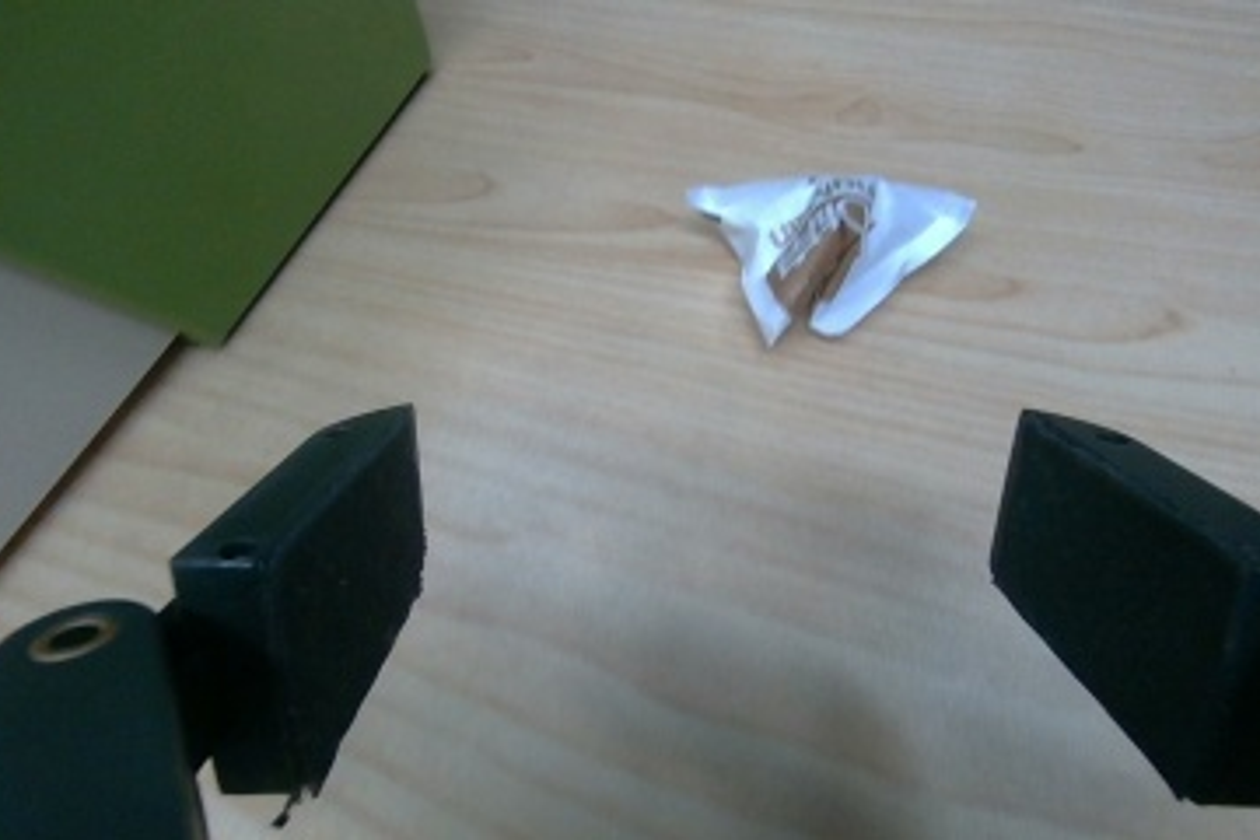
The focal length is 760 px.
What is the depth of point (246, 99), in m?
0.168
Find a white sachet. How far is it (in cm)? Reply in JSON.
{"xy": [831, 236], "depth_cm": 15.4}
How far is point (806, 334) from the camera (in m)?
0.169
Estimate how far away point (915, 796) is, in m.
0.116
